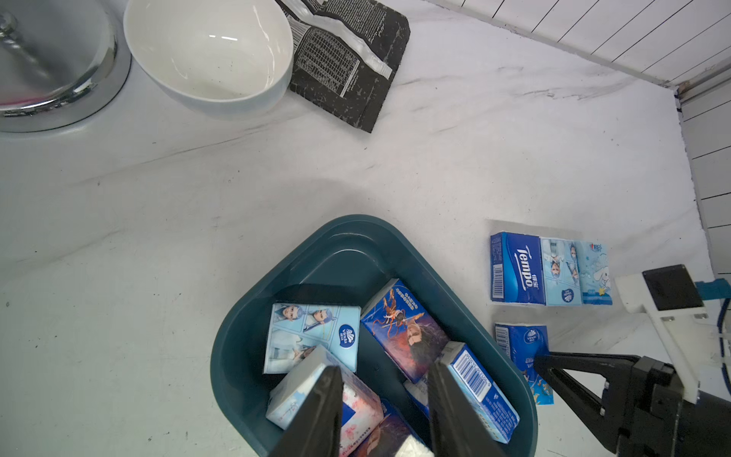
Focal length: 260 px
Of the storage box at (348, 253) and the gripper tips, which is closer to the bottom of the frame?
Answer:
the gripper tips
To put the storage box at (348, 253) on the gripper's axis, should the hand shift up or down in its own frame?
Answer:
down
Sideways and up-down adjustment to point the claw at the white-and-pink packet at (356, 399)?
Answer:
left 1.7 cm, then down 10.6 cm
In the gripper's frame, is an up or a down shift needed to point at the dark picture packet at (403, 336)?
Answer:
down
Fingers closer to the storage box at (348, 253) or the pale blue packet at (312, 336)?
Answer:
the pale blue packet
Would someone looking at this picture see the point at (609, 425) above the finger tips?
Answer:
no
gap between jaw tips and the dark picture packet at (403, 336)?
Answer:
about 13.9 cm
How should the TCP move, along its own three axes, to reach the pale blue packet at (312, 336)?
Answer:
left 5.3 cm, then down 7.8 cm, then forward 8.7 cm
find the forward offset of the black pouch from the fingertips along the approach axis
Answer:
about 26.2 cm
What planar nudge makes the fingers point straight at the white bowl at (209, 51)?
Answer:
left 16.0 cm, then up 11.9 cm
